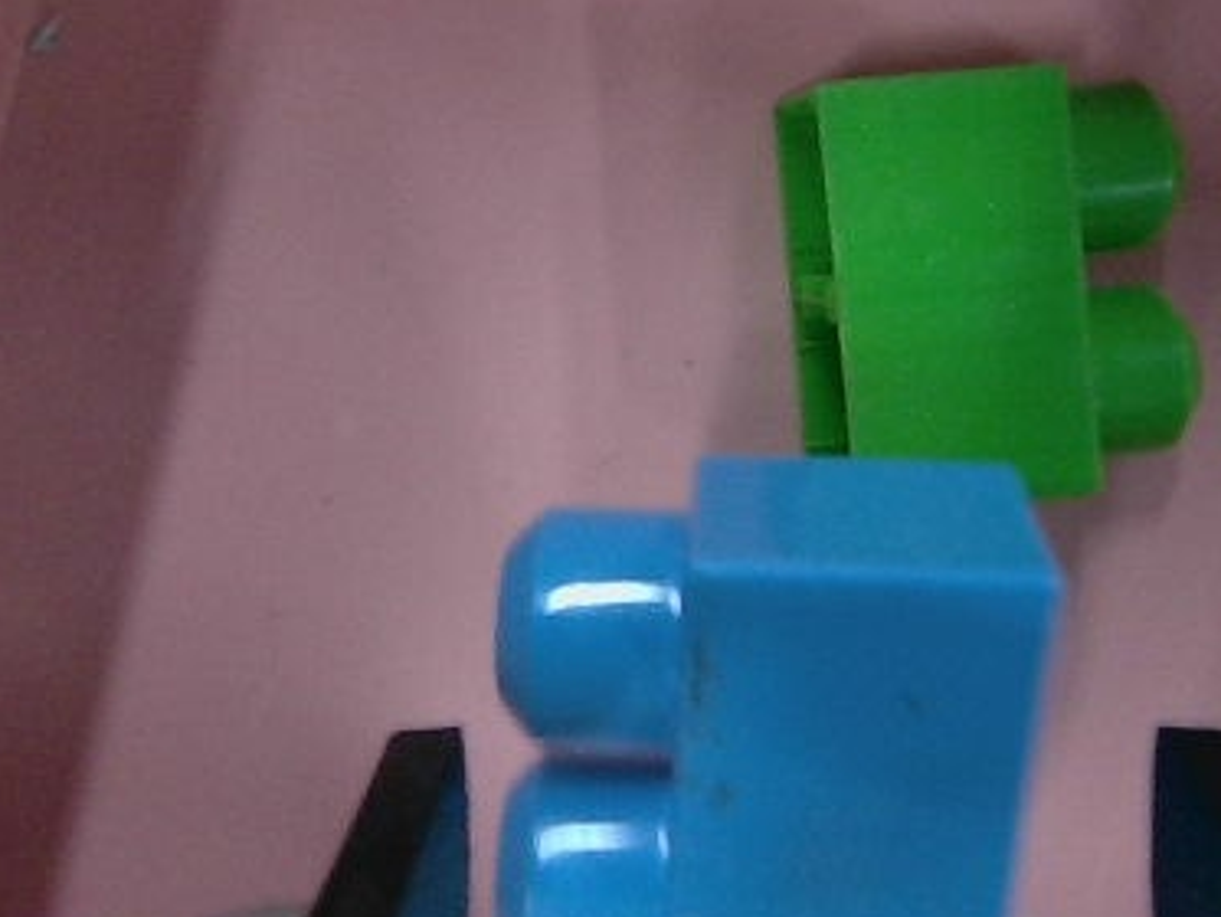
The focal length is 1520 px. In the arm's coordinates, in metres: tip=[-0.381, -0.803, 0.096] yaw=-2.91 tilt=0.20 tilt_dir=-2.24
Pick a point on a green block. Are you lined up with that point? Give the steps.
Green block: at (950, 198)
Where the gripper would land: (827, 780)
Error right in the picture ≈ 0.033 m
Error up in the picture ≈ 0.063 m
Picture right, in the arm's axes = (cos(yaw), sin(yaw)) = (cos(-2.91), sin(-2.91)) = (-0.973, -0.230)
Picture up, in the arm's axes = (-sin(yaw), cos(yaw)) = (0.230, -0.973)
Move = error right × picture right + error up × picture up = 0.033 × (-0.973, -0.230) + 0.063 × (0.230, -0.973) = (-0.018, -0.069) m
New position = tip + move = (-0.381, -0.803) + (-0.018, -0.069) = (-0.399, -0.872) m
Distance to move = √((-0.018)² + (-0.069)²) = 0.071 m
Lined up (within 0.02 m)? 0.071 ≥ 0.02, so no
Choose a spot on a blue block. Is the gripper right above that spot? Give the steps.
Blue block: at (777, 689)
Where the gripper would land: (827, 780)
Error right in the picture ≈ -0.007 m
Error up in the picture ≈ 0.014 m
Picture right, in the arm's axes = (cos(yaw), sin(yaw)) = (cos(-2.91), sin(-2.91)) = (-0.973, -0.230)
Picture up, in the arm's axes = (-sin(yaw), cos(yaw)) = (0.230, -0.973)
Move = error right × picture right + error up × picture up = -0.007 × (-0.973, -0.230) + 0.014 × (0.230, -0.973) = (0.010, -0.012) m
New position = tip + move = (-0.381, -0.803) + (0.010, -0.012) = (-0.371, -0.815) m
Distance to move = √(0.010² + (-0.012)²) = 0.016 m
Lined up (within 0.02 m)? 0.016 < 0.02, so yes
